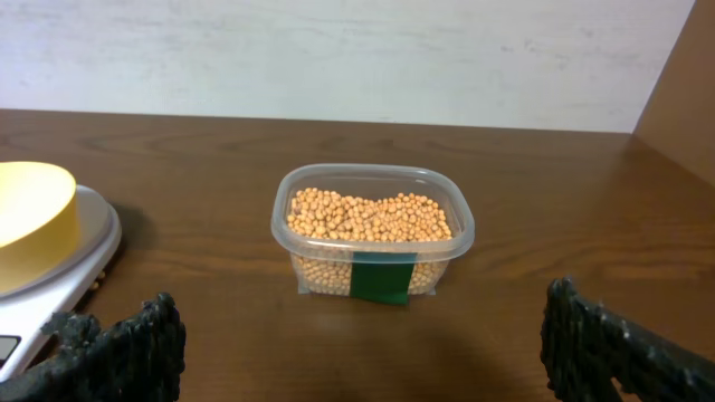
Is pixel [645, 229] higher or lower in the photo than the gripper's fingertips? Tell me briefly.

Pixel [645, 229] is higher in the photo.

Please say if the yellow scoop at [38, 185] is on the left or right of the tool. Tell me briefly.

Left, no doubt.

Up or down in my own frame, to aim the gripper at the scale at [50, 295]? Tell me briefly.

Go down.

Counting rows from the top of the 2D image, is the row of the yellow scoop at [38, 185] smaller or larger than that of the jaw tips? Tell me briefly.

The row number is smaller for the yellow scoop at [38, 185].

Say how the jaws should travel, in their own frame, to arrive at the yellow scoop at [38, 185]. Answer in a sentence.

Move 0.255 m to the left, 0.039 m down and 0.193 m forward.

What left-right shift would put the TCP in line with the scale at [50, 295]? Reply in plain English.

0.224 m to the left to line up with the scale.

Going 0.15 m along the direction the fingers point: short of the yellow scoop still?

yep

